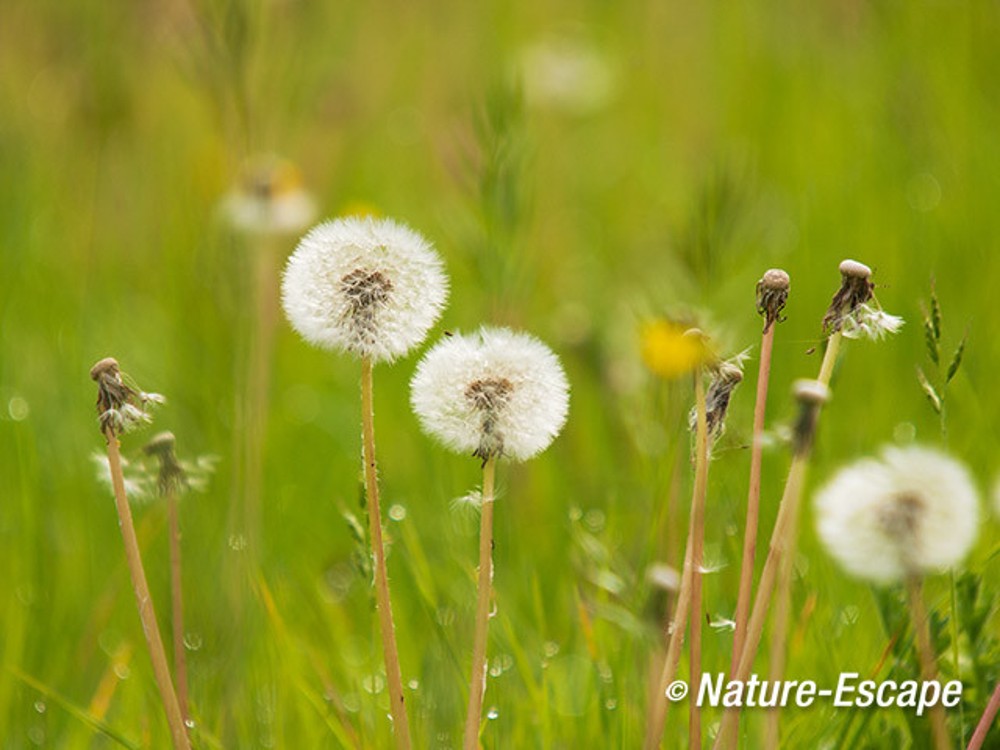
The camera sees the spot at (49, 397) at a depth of 0.80 m.
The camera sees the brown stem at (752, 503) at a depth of 0.42 m.
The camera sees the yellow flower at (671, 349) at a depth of 0.63 m.
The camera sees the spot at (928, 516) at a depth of 0.41 m.
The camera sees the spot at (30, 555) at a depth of 0.64 m.
